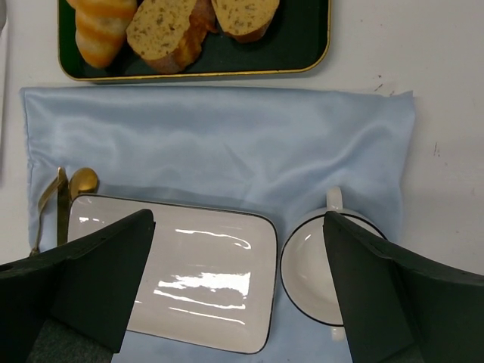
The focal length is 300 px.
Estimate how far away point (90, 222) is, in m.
0.35
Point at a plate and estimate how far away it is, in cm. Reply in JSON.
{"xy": [206, 293], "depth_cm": 33.0}
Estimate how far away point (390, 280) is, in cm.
7.5
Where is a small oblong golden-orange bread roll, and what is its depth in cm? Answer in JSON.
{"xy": [103, 20], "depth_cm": 31.2}
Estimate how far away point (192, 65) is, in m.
0.34
